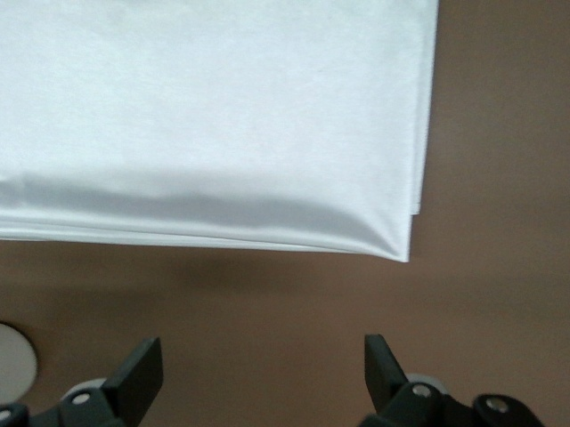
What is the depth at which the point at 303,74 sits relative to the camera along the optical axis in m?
0.287

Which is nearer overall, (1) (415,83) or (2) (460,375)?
(1) (415,83)

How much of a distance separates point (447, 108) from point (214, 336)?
0.967 ft

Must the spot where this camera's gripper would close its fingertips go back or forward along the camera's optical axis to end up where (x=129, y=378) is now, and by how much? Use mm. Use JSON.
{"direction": "back", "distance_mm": 46}

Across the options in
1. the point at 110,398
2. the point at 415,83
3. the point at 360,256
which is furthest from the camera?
the point at 360,256

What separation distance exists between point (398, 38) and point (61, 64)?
0.947 ft

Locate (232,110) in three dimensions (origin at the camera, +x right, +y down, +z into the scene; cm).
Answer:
(-4.7, -8.9, 29.5)

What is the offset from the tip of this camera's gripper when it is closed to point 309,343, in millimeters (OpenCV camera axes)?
(32, 63, 163)

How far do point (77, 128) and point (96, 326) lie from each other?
0.191 meters

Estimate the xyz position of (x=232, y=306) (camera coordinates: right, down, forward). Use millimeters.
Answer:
(-52, 87, 325)

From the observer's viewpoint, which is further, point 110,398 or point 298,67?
point 298,67

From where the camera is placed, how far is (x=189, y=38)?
0.289m

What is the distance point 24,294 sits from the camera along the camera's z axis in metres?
0.337

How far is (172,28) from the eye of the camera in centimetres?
28.8

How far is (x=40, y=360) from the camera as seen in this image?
34.8 centimetres

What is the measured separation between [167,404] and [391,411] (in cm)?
32.4

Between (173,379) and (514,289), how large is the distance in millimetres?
334

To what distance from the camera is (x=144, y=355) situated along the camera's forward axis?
0.428 feet

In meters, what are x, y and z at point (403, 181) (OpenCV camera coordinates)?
(0.098, -0.028, 0.291)

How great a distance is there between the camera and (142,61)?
0.965ft

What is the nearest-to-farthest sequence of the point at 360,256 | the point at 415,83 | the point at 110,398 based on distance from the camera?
1. the point at 110,398
2. the point at 415,83
3. the point at 360,256

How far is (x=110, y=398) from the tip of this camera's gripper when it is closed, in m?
0.071

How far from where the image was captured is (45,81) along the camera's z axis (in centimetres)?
30.2

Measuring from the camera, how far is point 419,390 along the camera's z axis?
104 millimetres

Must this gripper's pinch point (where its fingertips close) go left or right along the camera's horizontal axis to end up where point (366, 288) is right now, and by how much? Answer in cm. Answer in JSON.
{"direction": "right", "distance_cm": 8.3}

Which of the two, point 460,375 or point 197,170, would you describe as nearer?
point 197,170

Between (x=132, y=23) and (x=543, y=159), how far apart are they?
0.368m
